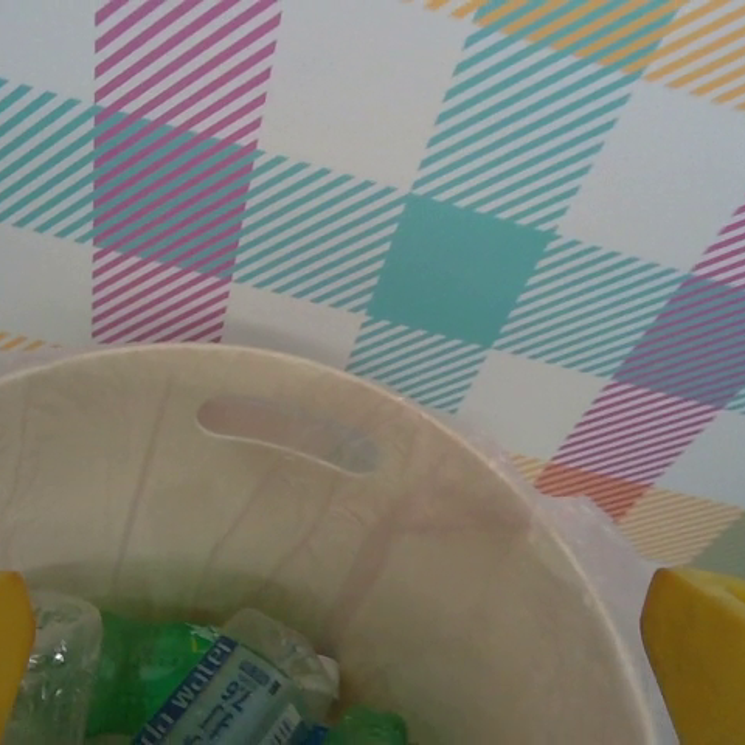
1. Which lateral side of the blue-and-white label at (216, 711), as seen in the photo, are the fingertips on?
right
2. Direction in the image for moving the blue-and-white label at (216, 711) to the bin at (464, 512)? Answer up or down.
up
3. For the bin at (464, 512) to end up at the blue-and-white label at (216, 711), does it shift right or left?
left
